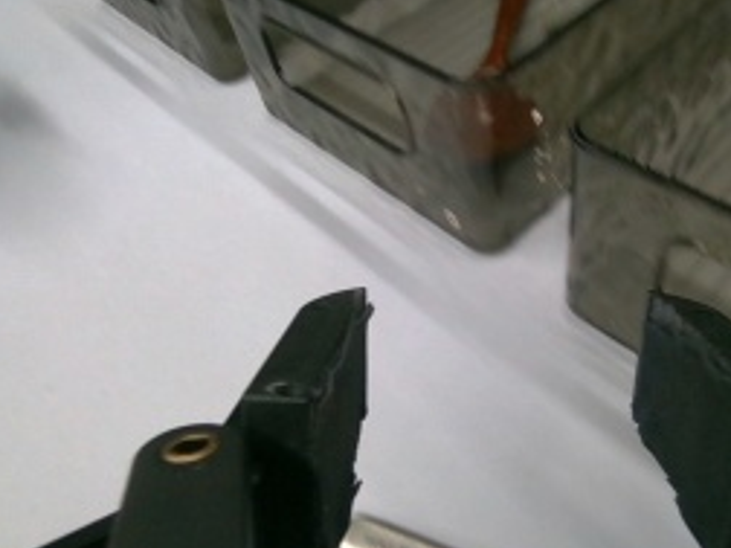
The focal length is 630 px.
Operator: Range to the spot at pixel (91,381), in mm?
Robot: roughly 237 mm
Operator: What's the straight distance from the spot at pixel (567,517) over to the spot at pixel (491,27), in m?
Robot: roughly 0.25 m
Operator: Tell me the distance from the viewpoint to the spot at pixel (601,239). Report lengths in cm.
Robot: roughly 17 cm
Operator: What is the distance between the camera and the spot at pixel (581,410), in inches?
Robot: roughly 7 in
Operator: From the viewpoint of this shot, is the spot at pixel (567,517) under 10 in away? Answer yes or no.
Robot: yes
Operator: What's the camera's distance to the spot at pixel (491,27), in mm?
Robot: roughly 321 mm
